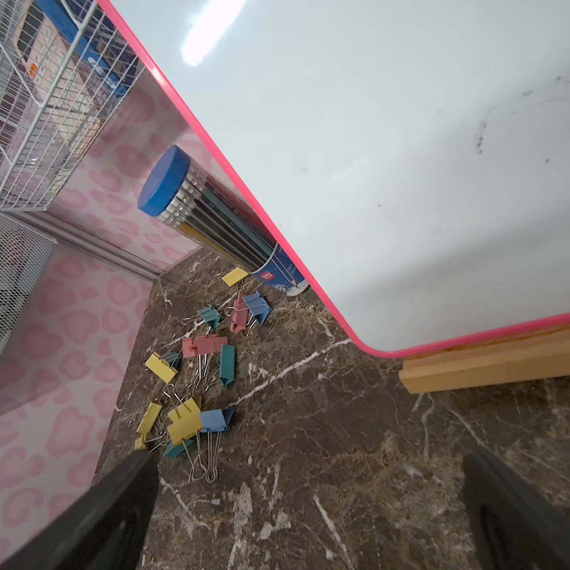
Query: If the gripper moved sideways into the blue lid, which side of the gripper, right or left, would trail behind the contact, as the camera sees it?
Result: right
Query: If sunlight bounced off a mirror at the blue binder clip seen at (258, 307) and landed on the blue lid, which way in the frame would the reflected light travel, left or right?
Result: left
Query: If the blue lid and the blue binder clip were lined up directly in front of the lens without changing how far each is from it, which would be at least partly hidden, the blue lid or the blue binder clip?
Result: the blue binder clip
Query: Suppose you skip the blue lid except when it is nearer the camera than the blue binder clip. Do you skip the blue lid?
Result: no
